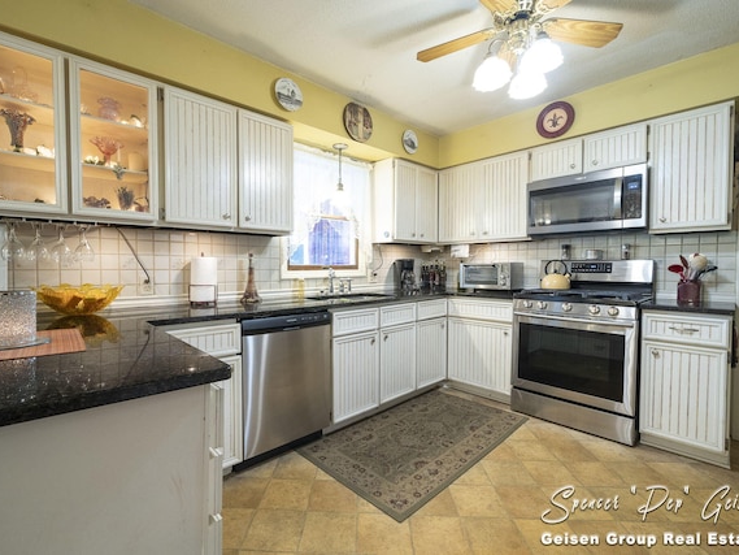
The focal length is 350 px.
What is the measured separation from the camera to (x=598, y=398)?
8.13 feet

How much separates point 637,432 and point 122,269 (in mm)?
3457

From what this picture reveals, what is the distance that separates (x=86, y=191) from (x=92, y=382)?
1.50 metres

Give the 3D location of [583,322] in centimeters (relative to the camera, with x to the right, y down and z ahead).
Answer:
(151, 32, 252)

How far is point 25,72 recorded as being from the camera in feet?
5.17

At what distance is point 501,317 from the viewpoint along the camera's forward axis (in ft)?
9.86

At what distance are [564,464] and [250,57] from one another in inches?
127

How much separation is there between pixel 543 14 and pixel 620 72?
4.30 ft

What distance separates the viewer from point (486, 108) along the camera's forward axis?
308cm

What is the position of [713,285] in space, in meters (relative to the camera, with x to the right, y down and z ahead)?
(2.42, 0.06, 2.55)

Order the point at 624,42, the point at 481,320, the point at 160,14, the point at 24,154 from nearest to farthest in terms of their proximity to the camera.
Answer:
1. the point at 24,154
2. the point at 160,14
3. the point at 624,42
4. the point at 481,320

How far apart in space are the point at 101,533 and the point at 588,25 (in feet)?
8.46

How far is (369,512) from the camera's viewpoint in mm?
1676

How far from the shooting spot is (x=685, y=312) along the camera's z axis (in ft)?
7.23

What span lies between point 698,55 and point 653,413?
92.5 inches

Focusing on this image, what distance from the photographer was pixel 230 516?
1.62m

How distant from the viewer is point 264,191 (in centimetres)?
237

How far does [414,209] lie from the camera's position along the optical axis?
11.6ft

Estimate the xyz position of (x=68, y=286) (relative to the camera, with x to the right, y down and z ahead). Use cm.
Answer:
(-145, 4, 160)

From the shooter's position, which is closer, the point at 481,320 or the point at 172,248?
the point at 172,248

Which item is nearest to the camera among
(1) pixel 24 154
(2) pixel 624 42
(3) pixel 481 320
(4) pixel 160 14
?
(1) pixel 24 154

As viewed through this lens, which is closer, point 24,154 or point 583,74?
point 24,154

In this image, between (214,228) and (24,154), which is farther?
(214,228)
